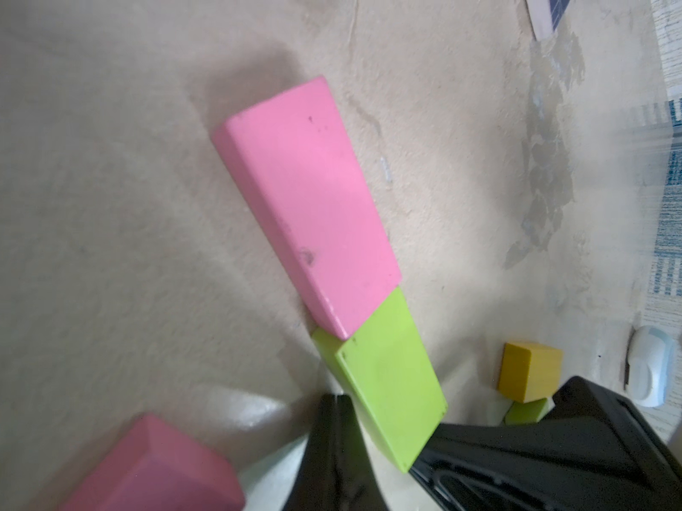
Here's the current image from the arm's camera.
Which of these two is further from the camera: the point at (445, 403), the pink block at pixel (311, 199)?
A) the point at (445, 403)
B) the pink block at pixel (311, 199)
A

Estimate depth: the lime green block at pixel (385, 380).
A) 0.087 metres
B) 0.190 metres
A

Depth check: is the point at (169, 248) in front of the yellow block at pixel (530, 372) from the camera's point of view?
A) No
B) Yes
B

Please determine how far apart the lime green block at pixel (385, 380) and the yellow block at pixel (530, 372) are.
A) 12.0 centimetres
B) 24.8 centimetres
A

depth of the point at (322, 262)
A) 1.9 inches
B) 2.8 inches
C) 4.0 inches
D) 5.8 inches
B

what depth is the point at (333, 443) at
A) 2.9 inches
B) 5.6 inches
A

